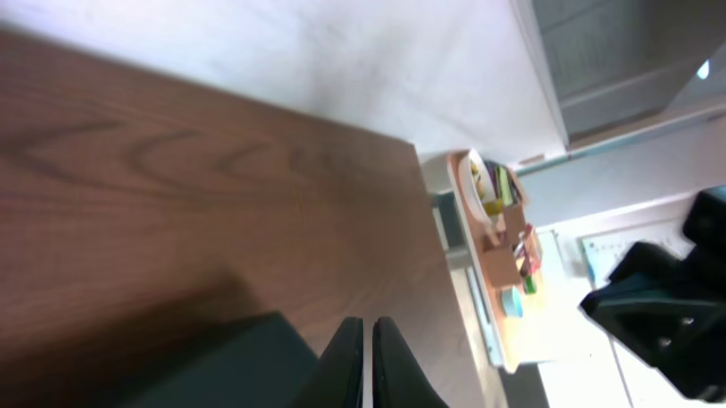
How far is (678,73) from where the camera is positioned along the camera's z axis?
1039 millimetres

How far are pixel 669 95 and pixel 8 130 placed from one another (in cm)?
162.7

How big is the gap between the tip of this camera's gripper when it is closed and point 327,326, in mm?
472

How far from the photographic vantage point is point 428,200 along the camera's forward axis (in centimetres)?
104.3

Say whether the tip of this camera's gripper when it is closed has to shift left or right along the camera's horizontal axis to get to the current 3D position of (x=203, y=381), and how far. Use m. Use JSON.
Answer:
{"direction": "left", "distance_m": 0.122}

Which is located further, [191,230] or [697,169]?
[697,169]

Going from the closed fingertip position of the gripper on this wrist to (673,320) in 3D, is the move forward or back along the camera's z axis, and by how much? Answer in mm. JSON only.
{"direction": "forward", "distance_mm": 150}

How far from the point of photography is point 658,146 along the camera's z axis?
1.885 m

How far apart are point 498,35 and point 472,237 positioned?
67.2 cm

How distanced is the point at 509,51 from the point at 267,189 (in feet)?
1.695

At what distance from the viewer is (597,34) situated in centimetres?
74.0

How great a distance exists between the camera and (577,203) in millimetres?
2074

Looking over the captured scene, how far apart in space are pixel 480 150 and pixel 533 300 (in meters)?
0.737

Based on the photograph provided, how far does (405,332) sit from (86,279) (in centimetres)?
56.2

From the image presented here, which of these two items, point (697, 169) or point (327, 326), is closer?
point (327, 326)

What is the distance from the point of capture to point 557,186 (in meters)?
2.111

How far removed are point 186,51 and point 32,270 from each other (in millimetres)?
264

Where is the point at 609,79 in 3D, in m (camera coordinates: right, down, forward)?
(0.653, -0.334, 0.977)

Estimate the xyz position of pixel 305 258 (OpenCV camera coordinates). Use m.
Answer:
(-0.089, 0.080, 0.543)

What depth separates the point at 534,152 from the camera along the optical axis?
63.34 inches

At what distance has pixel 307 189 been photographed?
59.5 centimetres

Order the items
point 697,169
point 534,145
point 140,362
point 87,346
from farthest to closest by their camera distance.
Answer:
point 697,169, point 534,145, point 140,362, point 87,346

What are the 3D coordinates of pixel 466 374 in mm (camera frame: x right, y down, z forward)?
(257, 433, 933)

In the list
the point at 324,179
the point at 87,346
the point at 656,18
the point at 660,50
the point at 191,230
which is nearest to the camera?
the point at 87,346

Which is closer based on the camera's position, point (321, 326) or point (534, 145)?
point (321, 326)

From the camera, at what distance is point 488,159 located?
1518mm

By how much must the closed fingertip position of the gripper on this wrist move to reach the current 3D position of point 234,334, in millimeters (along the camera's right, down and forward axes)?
(-114, 81, 226)
